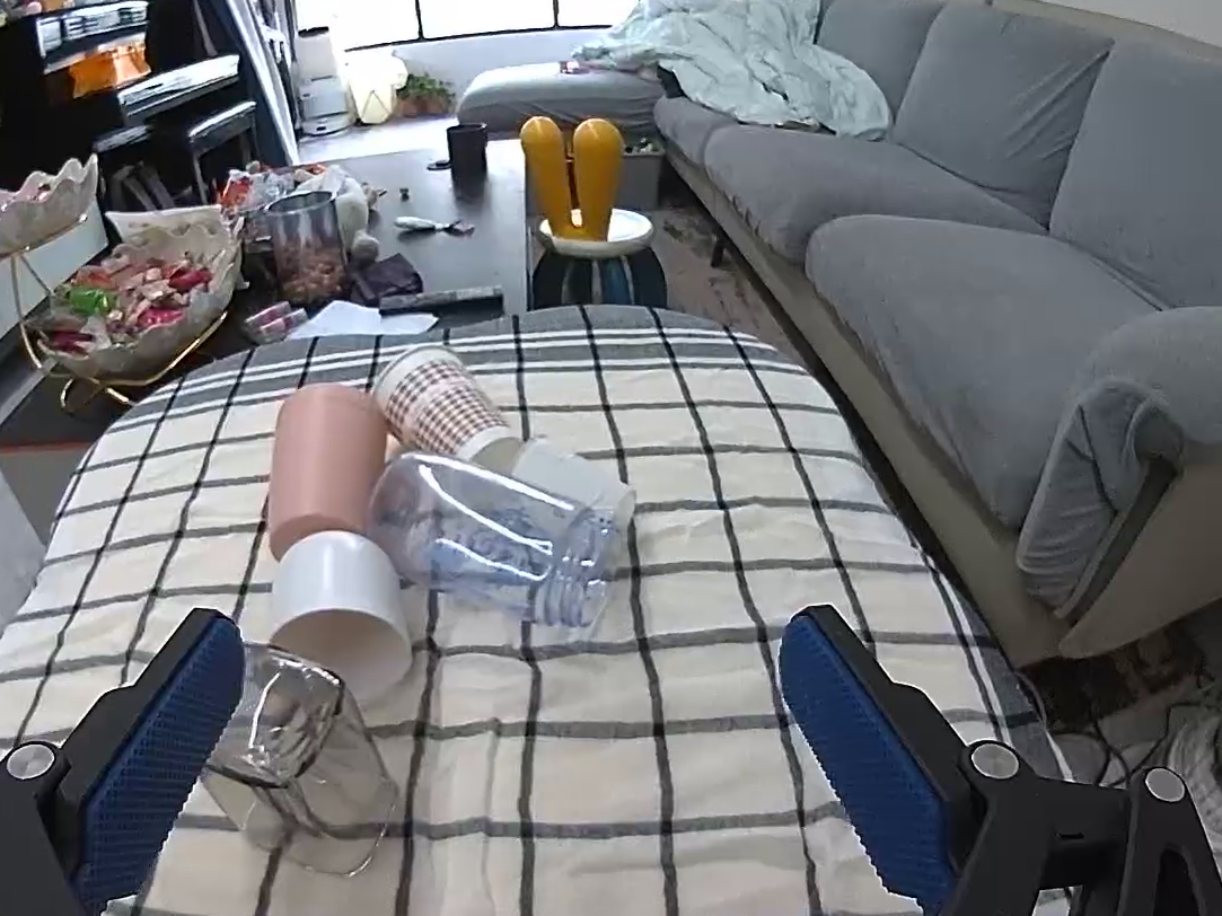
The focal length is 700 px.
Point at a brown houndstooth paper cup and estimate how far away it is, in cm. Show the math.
Location: (429, 396)
Edge pixels: (405, 442), (478, 386)
Size in the image = √((478 − 405)² + (442 − 386)²) = 92 px
True size ≈ 5.8 cm
Distance = focal length × true size ÷ size in the image = 700 × 5.8 ÷ 92 = 44.1 cm
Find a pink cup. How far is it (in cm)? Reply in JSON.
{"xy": [328, 426], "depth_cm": 40.3}
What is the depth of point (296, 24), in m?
4.08
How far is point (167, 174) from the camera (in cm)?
242.8
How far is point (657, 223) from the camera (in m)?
2.23
